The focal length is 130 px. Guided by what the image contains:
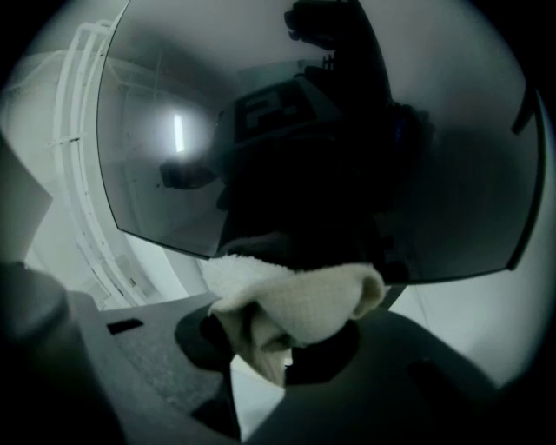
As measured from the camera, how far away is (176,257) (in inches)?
25.80

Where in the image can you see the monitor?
(347, 131)

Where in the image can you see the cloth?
(296, 303)

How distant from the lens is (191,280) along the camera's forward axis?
75.5cm

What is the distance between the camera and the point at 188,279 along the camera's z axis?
73.1 cm
